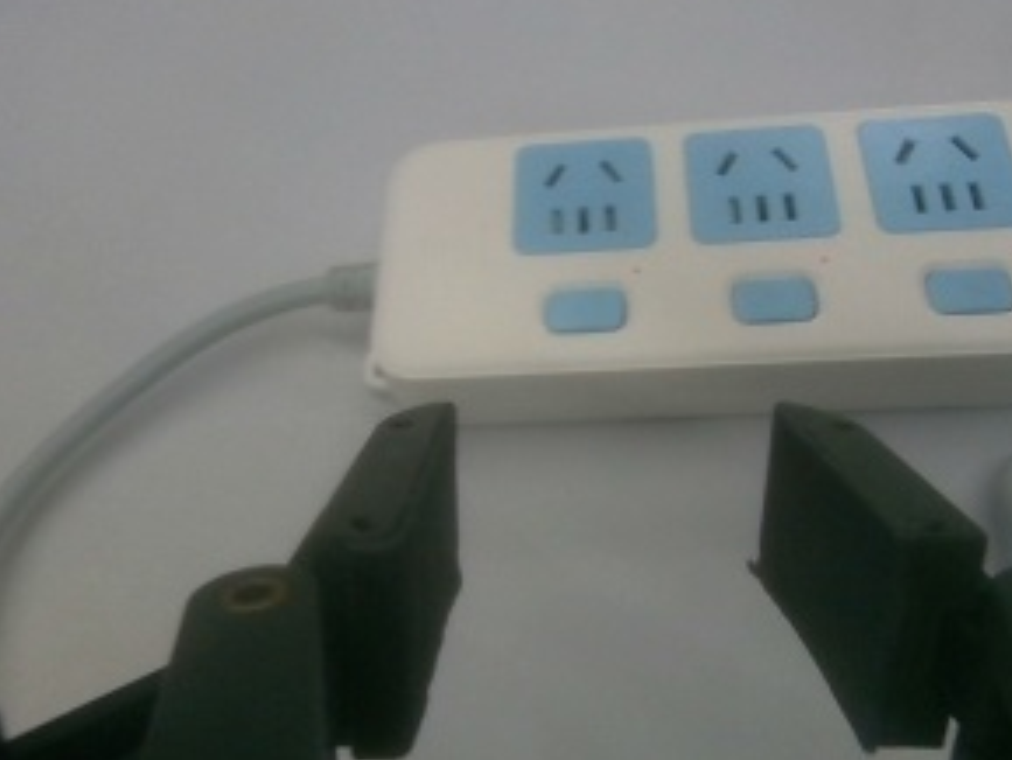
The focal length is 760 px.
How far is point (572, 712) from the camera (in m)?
0.164
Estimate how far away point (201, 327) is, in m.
0.206
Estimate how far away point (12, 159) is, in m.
0.259
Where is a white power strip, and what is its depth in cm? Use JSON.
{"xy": [751, 267], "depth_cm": 17.2}
